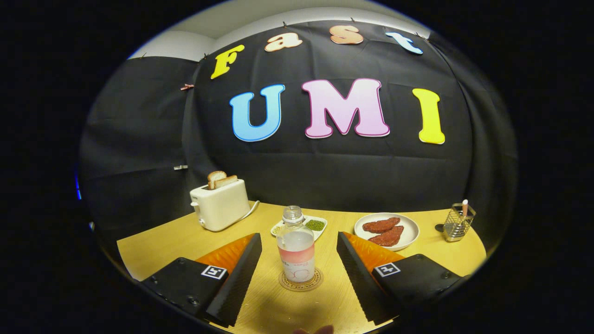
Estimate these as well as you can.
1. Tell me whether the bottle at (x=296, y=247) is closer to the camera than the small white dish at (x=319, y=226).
yes
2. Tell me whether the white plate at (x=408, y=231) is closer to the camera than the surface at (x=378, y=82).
yes
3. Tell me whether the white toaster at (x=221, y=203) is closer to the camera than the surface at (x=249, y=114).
yes
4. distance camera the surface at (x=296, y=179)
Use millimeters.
The range from the camera to the surface at (x=296, y=179) is 665 mm.
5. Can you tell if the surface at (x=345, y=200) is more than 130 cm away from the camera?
no
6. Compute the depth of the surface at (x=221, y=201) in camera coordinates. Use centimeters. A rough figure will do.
Measured from the camera, the surface at (x=221, y=201) is 44 cm away.
